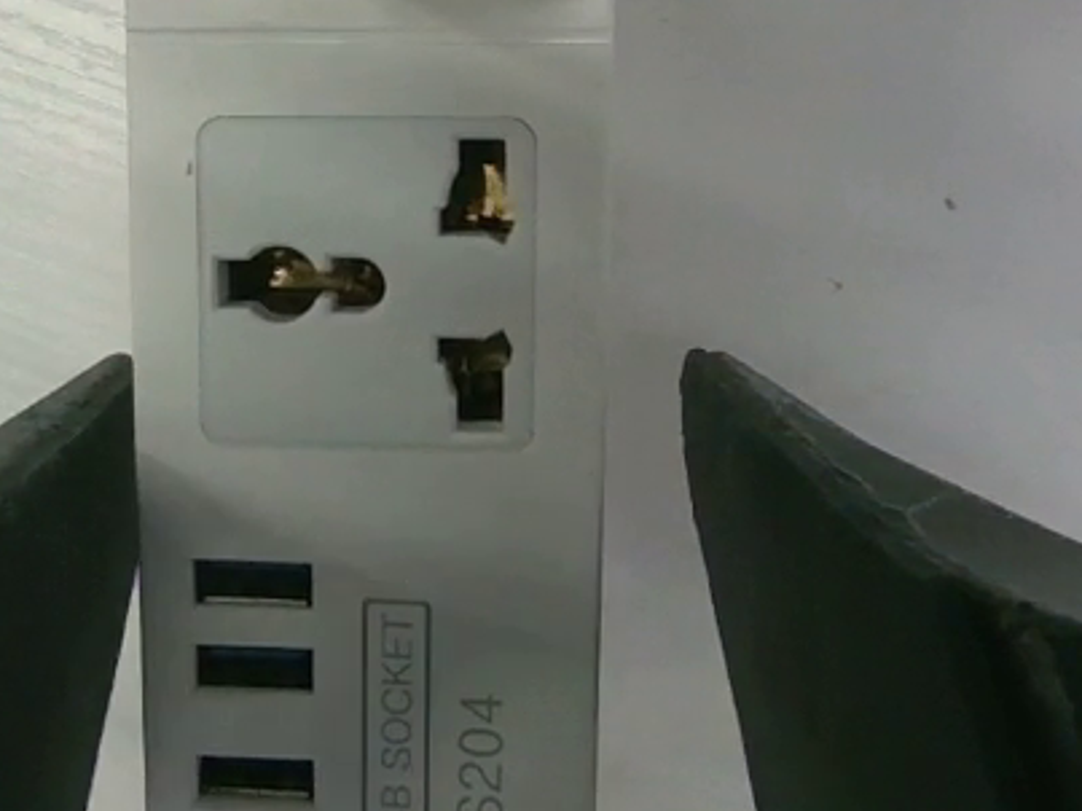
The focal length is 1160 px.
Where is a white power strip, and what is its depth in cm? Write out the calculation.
Position in the image: (363, 116)
Edge pixels: (135, 280), (602, 275)
Span in the image = √((602 − 135)² + (280 − 275)²) = 467 px
Real span ≈ 4.7 cm
Distance from the camera = focal length × real span / span in the image = 1160 × 4.7 / 467 = 11.7 cm
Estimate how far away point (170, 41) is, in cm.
11.4
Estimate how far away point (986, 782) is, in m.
0.069
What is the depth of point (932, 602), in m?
0.077
